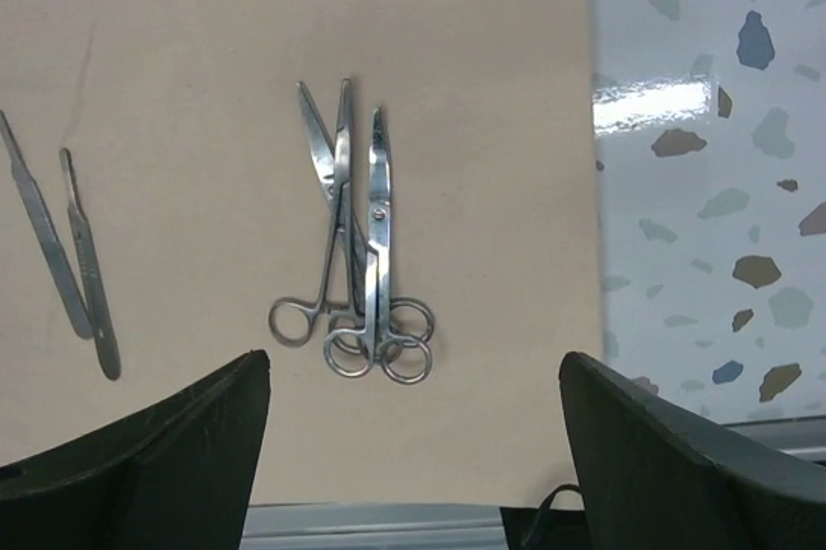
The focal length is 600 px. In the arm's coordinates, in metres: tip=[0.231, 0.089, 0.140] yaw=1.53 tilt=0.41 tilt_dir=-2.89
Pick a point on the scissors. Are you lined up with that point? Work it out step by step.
Scissors: pixel (375, 337)
Going straight down, the gripper lands at: (454, 198)
Offset right in the picture ≈ -0.038 m
Offset up in the picture ≈ -0.075 m
Picture right, in the arm's axes = (cos(yaw), sin(yaw)) = (cos(1.53), sin(1.53)) = (0.041, 0.999)
Picture up, in the arm's axes = (-sin(yaw), cos(yaw)) = (-0.999, 0.041)
Move = offset right · picture right + offset up · picture up = -0.038 · (0.041, 0.999) + (-0.075) · (-0.999, 0.041) = (0.073, -0.041) m
Goal = tip + move = (0.231, 0.089) + (0.073, -0.041) = (0.304, 0.048) m
Distance to move = √(0.073² + (-0.041)²) = 0.084 m
Lined up (within 0.02 m)? 0.084 ≥ 0.02, so no
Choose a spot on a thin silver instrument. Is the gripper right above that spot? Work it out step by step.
Thin silver instrument: pixel (29, 190)
Going straight down, the gripper lands at: (454, 198)
Offset right in the picture ≈ -0.206 m
Offset up in the picture ≈ -0.003 m
Picture right, in the arm's axes = (cos(yaw), sin(yaw)) = (cos(1.53), sin(1.53)) = (0.041, 0.999)
Picture up, in the arm's axes = (-sin(yaw), cos(yaw)) = (-0.999, 0.041)
Move = offset right · picture right + offset up · picture up = -0.206 · (0.041, 0.999) + (-0.003) · (-0.999, 0.041) = (-0.005, -0.206) m
Goal = tip + move = (0.231, 0.089) + (-0.005, -0.206) = (0.226, -0.117) m
Distance to move = √((-0.005)² + (-0.206)²) = 0.206 m
Lined up (within 0.02 m)? 0.206 ≥ 0.02, so no
